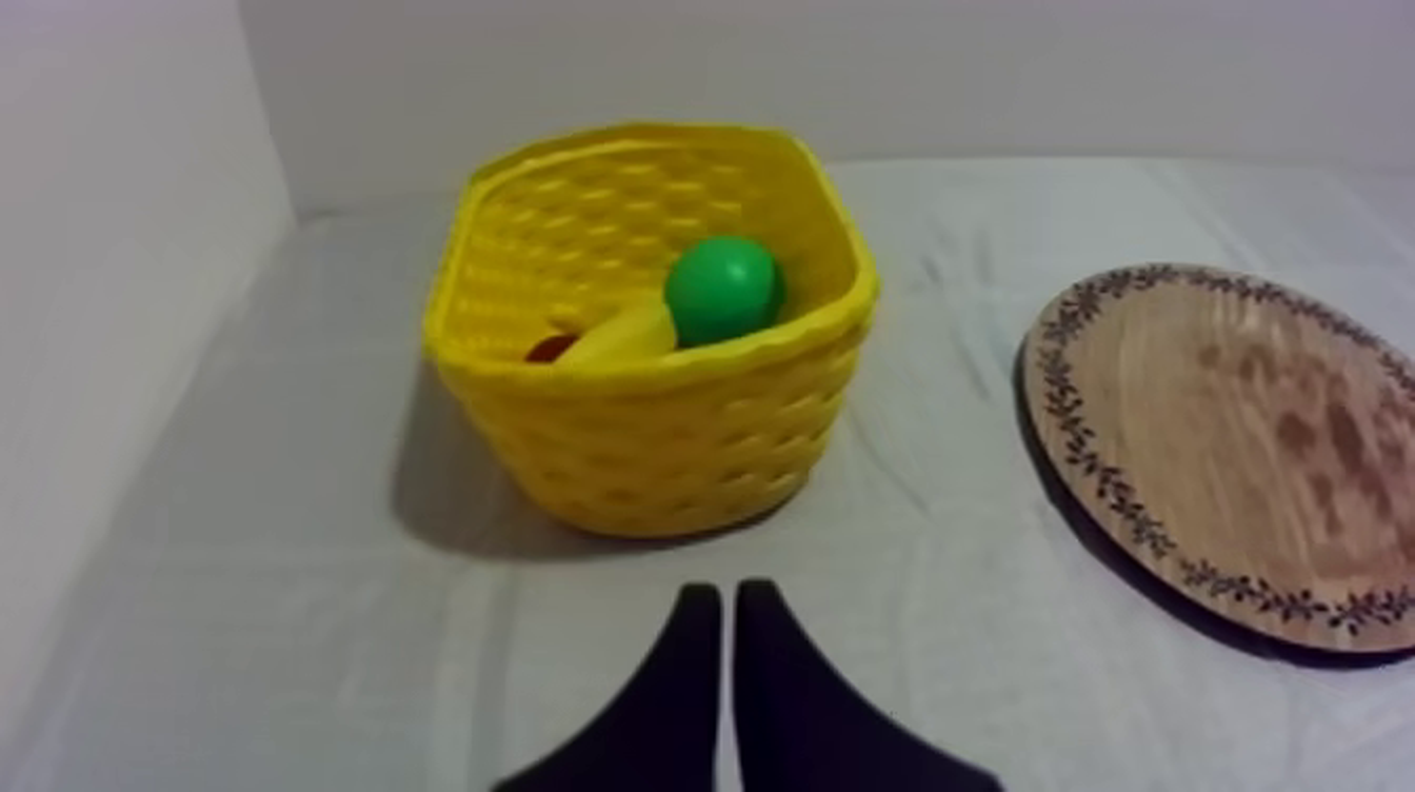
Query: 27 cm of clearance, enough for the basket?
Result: yes
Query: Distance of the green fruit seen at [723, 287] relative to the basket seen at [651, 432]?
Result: 13.3 cm
